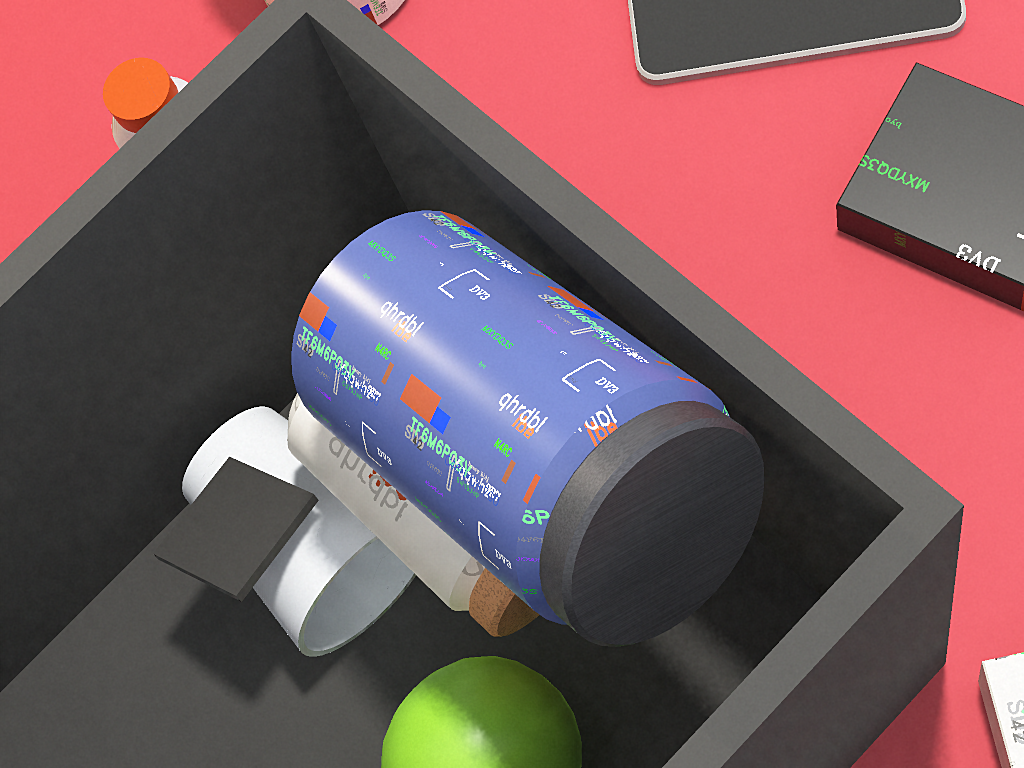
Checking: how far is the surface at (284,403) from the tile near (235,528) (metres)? Roughly 0.114 meters
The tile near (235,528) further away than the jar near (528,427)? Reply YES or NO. YES
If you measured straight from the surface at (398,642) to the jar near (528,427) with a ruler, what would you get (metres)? Roughly 0.272 meters
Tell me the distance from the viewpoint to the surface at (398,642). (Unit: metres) Roughly 0.858 meters
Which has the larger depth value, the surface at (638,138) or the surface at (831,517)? The surface at (638,138)
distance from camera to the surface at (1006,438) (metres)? Roughly 0.846 meters
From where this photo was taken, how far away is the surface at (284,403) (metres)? Roughly 0.902 meters
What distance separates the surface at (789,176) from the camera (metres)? Roughly 0.905 meters
